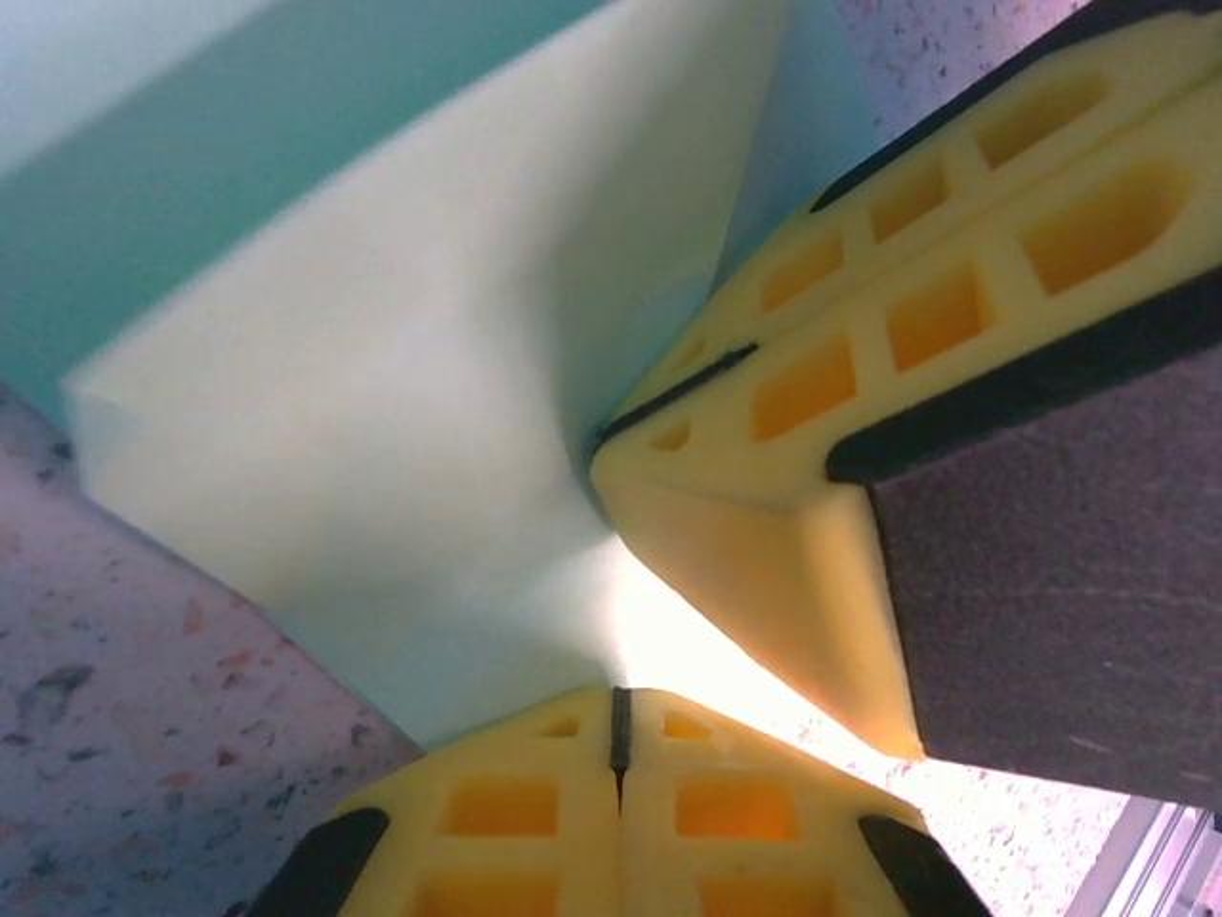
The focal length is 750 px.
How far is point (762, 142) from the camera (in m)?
0.09
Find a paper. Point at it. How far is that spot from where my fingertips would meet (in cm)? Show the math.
Where the fingertips would meet: at (620, 730), depth ≈ 9.3 cm
Paper: at (350, 419), depth ≈ 7.0 cm
Ahead = object depth - fingertip depth = 7.0 - 9.3 = -2.3 cm
Right of the fingertips ≈ -2.6 cm
Down from the fingertips ≈ -3.8 cm
Total distance = √(ahead² + right² + down²) = √((-2.3)² + (-2.6)² + (-3.8)²) = 5.1 cm
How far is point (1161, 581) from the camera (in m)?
0.05
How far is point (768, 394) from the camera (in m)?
0.07
